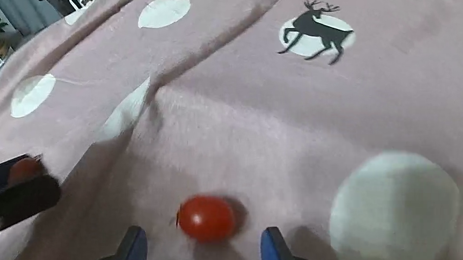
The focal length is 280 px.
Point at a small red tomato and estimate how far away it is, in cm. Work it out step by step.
Pixel: (203, 218)
Opposite edges: (176, 218), (235, 218)
Size in pixels = 235 - 176 = 59 px
True size: about 3.0 cm
Depth = focal length * true size / size in pixels = 280 * 3.0 / 59 = 14.2 cm
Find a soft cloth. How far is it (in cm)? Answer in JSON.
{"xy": [411, 166], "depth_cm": 11.2}
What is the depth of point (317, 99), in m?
0.176
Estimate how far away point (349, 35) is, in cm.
20.8
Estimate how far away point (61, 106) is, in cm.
26.5
